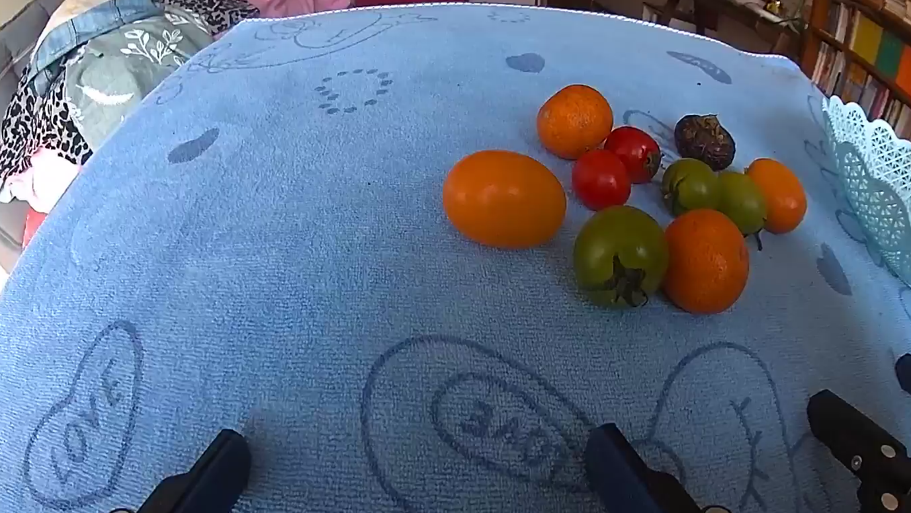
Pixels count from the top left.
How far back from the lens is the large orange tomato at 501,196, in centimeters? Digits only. 13.0
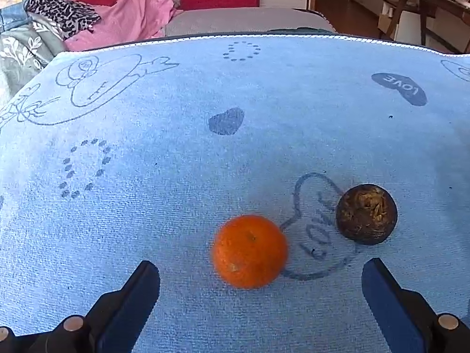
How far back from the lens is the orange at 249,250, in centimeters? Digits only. 14.0
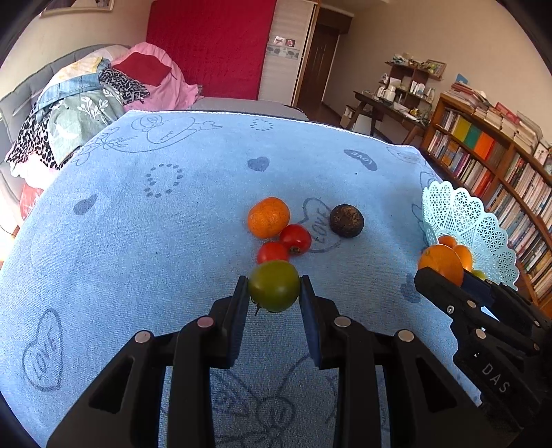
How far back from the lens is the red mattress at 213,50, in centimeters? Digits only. 198.7
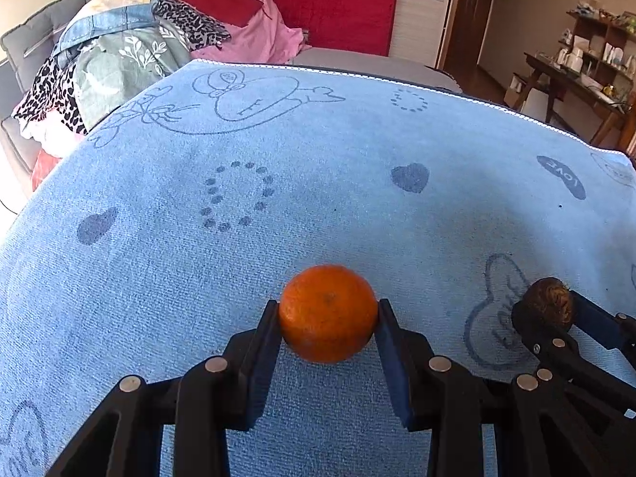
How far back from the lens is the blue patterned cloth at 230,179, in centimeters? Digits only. 20.2
